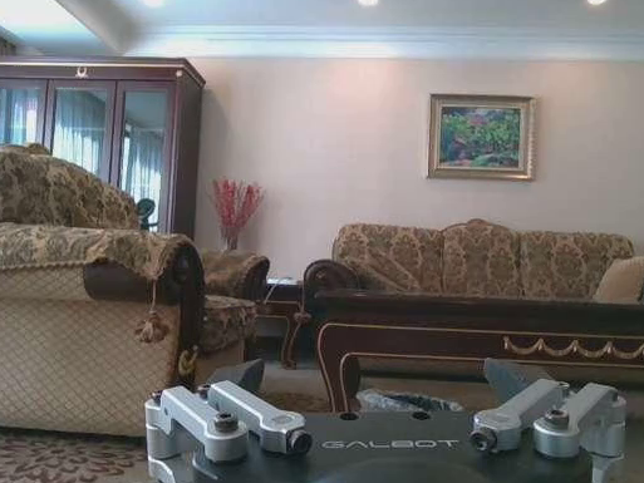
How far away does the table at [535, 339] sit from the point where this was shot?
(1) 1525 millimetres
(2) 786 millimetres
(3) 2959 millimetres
(1) 1525 millimetres
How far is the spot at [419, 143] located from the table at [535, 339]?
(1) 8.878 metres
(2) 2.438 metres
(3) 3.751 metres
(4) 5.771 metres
(2) 2.438 metres
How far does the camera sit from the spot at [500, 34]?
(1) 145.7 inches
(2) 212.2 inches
(1) 145.7 inches
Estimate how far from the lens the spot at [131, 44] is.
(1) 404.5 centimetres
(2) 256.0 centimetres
(1) 404.5 centimetres
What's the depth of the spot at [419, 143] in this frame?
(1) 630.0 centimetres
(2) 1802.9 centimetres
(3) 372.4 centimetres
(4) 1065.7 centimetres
(3) 372.4 centimetres
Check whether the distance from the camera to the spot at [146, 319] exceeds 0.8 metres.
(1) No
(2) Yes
(2) Yes
